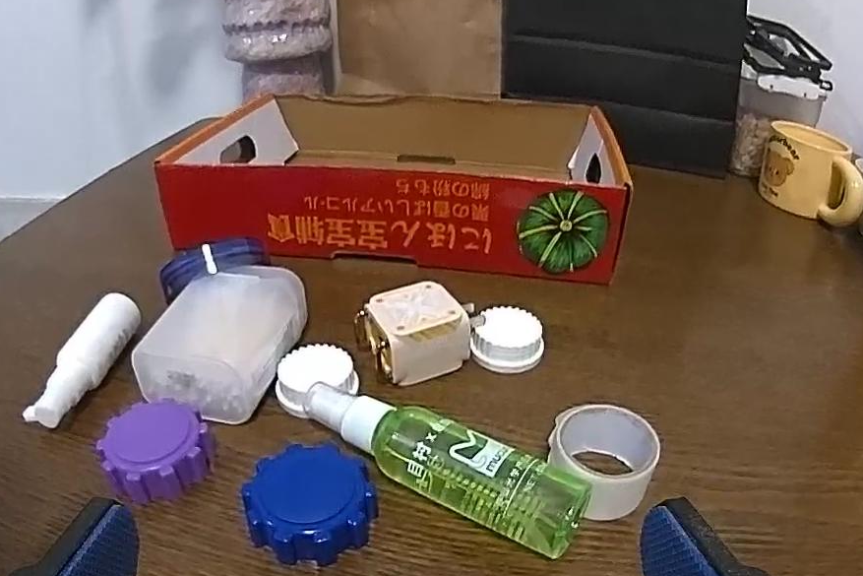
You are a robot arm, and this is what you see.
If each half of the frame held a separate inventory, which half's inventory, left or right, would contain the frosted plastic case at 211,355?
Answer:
left
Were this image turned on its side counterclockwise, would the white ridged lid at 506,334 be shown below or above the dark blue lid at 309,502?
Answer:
above
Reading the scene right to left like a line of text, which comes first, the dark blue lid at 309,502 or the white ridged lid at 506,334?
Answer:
the white ridged lid
